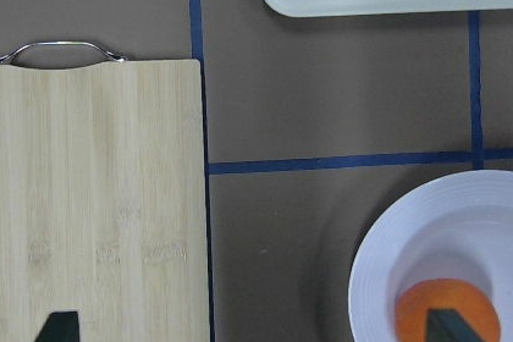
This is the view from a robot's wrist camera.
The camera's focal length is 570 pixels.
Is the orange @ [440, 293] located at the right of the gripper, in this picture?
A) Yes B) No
A
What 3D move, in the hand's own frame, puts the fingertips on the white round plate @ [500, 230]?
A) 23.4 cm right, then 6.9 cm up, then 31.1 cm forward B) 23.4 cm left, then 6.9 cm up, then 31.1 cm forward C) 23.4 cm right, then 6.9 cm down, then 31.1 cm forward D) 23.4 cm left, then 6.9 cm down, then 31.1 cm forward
C
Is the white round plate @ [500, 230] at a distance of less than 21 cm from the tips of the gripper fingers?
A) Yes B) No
B
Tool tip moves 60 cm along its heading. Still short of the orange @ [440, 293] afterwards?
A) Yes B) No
B
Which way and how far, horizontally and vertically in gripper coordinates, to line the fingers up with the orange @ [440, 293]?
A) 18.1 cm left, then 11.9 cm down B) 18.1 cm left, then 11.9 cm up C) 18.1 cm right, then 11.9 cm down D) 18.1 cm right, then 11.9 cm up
C
